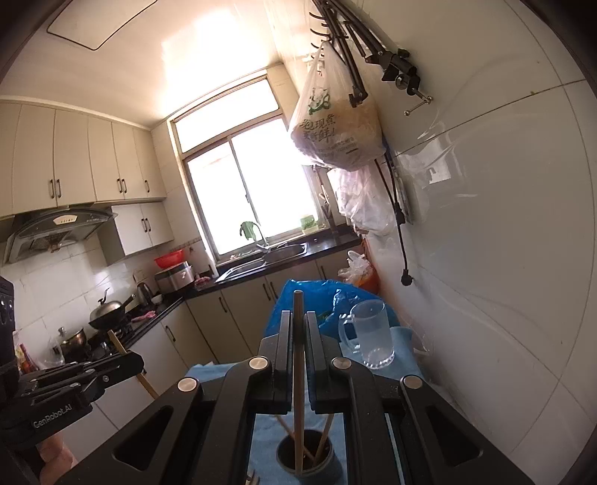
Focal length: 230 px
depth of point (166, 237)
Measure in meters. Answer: about 2.05 m
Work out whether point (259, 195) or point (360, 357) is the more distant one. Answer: point (259, 195)
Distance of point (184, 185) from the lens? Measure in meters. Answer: about 2.04 m
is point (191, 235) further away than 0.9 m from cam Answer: yes
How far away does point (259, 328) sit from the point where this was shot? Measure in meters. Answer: about 1.70 m
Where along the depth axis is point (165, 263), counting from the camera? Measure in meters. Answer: about 1.92 m
